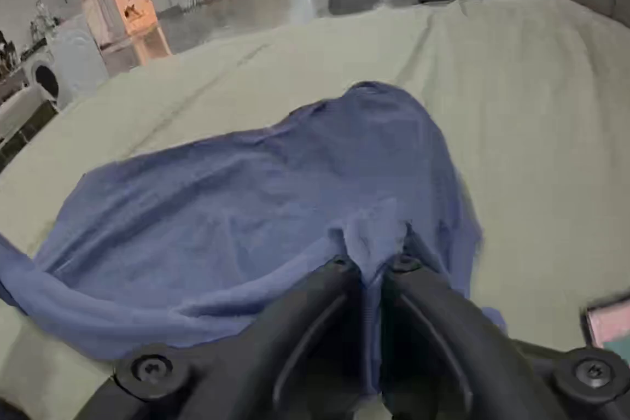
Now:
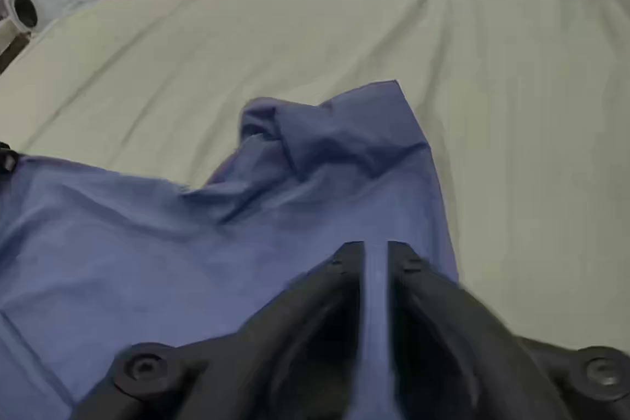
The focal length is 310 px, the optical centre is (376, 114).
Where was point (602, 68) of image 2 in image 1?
[552, 79]
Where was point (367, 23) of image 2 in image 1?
[379, 75]
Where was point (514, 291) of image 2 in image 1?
[495, 208]
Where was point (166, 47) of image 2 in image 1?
[225, 103]
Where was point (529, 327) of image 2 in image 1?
[509, 226]
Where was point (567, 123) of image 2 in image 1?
[524, 116]
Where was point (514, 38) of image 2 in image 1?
[485, 71]
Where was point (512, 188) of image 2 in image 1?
[487, 156]
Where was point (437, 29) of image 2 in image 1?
[430, 73]
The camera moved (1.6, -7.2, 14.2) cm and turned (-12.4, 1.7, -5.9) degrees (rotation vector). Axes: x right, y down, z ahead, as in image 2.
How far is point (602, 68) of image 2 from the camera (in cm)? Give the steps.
Same point in image 1: (552, 79)
Lens distortion: too large to triangulate
Depth by eye ~ 31.5 cm
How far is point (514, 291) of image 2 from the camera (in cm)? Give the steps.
Same point in image 1: (495, 208)
Lens distortion: too large to triangulate
Depth by eye ~ 16.5 cm
